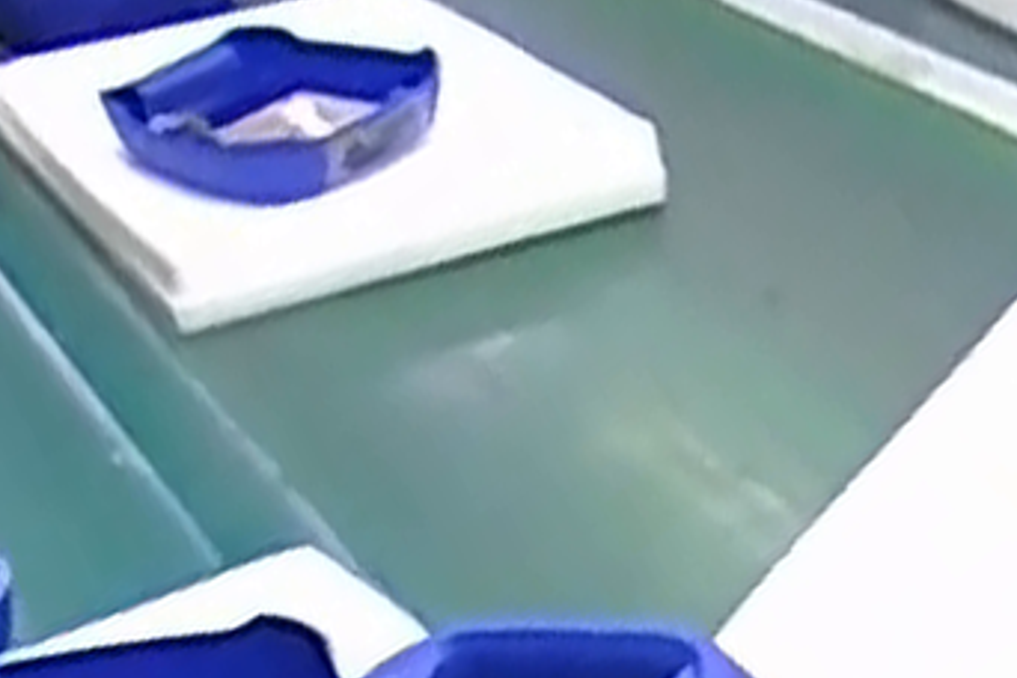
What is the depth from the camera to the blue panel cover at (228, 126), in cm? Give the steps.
Edges: (102, 104), (437, 104)
True size across the line of sight ≈ 19.4 cm
Apparent size = 437 - 102 = 335 px
Focal length ≈ 2250 px
Depth = focal length * true size / apparent size = 2250 * 19.4 / 335 = 130.3 cm
